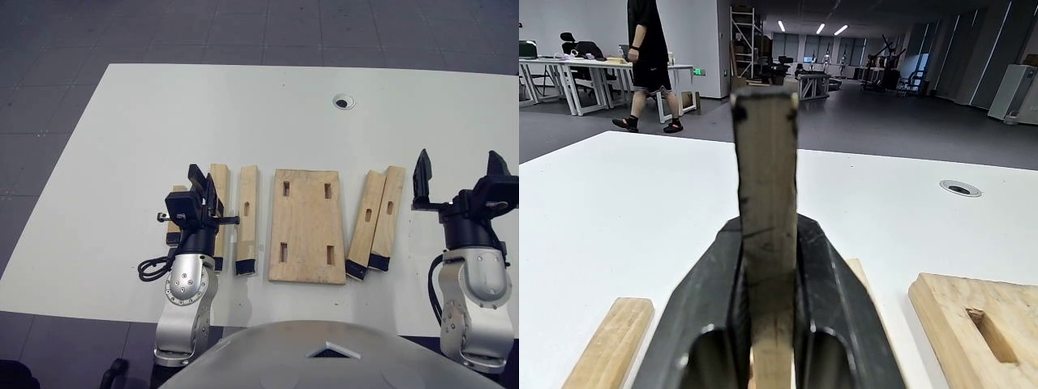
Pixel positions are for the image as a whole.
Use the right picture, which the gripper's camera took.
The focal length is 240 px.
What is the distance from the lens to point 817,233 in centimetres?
7.4

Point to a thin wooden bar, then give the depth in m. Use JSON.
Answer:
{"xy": [766, 162], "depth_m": 0.049}

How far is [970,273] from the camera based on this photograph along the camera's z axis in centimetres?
23.3

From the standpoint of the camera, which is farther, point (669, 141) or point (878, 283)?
point (669, 141)

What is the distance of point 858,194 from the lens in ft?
1.186

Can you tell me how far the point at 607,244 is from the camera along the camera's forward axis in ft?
0.780

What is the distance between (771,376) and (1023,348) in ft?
0.522

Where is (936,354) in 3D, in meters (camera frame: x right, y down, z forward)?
(0.102, 0.094, 0.158)

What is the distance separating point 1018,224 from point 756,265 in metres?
0.411

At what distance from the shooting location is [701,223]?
0.276m

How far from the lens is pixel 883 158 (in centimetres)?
50.7

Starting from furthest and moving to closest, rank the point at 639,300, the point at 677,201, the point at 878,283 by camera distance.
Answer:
the point at 677,201
the point at 878,283
the point at 639,300

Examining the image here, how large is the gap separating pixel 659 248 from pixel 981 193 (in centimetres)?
46.8

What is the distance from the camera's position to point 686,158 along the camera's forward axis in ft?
1.438

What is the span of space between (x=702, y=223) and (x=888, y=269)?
0.198 m

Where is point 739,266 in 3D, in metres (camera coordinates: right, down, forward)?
(-0.010, 0.015, 0.062)

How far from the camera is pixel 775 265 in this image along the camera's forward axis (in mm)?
59

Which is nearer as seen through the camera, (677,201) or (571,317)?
(571,317)
